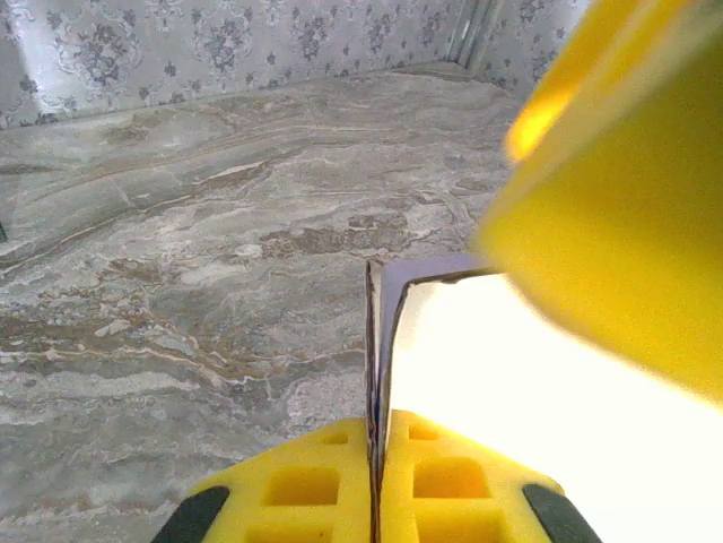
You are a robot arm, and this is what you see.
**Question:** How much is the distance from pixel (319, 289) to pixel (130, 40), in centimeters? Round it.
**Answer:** 29

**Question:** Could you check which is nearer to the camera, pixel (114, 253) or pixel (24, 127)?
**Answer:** pixel (114, 253)

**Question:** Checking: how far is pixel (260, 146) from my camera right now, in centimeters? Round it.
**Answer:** 38

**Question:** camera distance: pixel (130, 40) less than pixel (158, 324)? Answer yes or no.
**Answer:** no

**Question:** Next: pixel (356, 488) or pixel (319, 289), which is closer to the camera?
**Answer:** pixel (356, 488)

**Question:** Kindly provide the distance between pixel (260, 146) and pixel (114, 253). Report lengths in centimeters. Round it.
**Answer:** 17

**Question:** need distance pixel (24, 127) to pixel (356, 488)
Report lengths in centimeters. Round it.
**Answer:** 41

